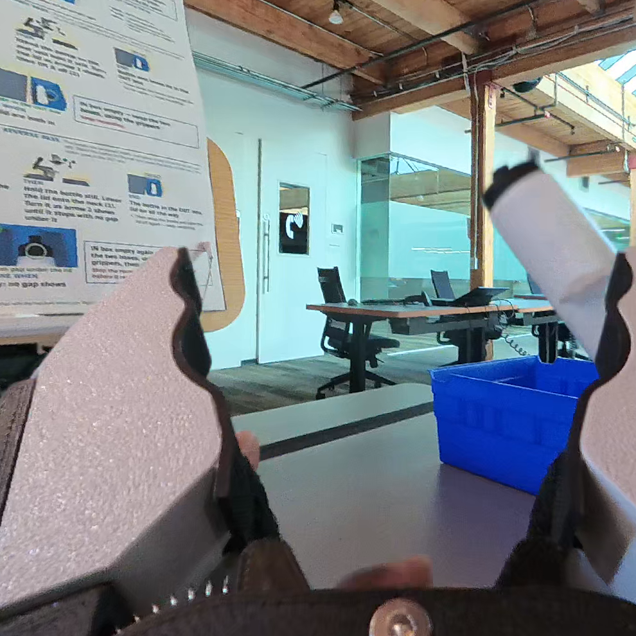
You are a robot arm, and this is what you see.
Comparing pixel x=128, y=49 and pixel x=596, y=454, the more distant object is pixel x=128, y=49.
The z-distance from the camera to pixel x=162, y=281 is 113 millimeters.
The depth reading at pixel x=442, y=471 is 548 millimeters.
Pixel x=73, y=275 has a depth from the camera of 511 millimeters.
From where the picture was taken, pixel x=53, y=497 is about 75 millimeters away.
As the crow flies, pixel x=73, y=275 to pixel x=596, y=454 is 513 millimeters.
